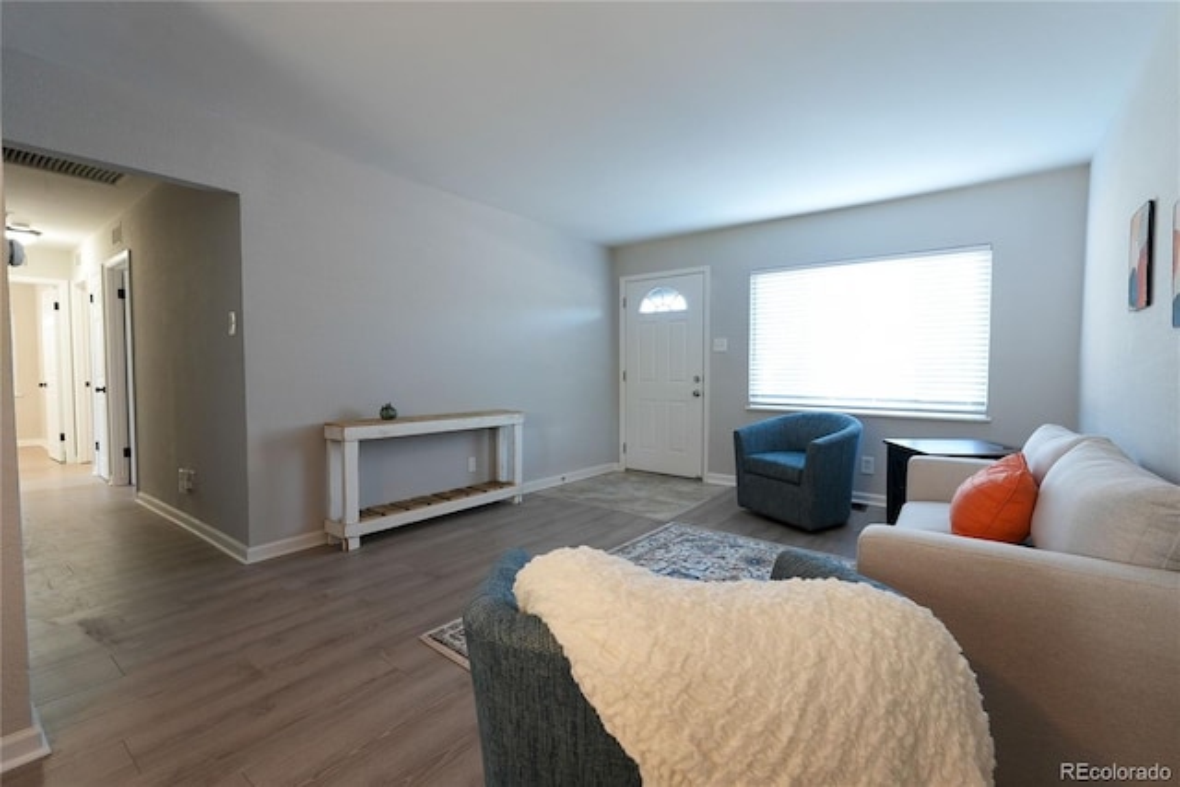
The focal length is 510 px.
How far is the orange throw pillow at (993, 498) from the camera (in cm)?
164.2
